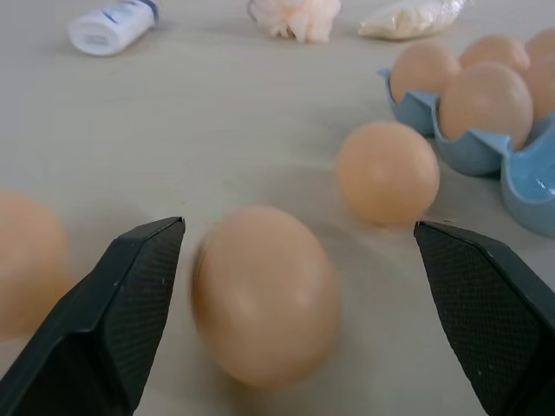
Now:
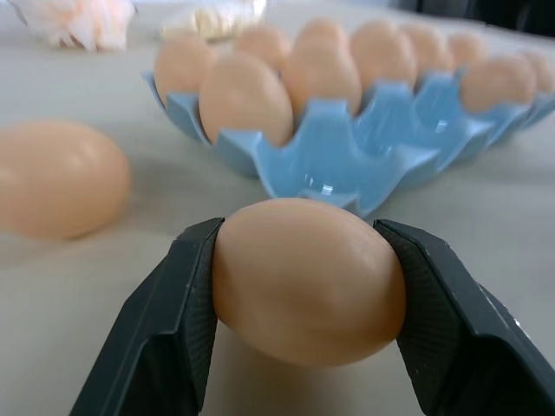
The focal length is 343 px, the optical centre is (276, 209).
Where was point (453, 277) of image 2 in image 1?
on the gripper
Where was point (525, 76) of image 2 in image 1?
out of view
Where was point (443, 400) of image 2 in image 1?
on the gripper
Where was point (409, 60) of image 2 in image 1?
out of view
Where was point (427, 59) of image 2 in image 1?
out of view
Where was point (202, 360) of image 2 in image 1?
on the gripper
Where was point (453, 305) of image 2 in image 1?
on the gripper
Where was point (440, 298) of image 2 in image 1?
on the gripper
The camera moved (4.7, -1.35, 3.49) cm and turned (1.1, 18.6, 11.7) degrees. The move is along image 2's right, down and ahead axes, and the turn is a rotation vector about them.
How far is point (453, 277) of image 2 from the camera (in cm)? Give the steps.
In image 1: it moves with the camera, so can't triangulate
Estimated depth ≈ 6.6 cm
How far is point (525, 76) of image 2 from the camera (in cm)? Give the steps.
In image 1: out of view, so can't triangulate
Estimated depth ≈ 18.5 cm
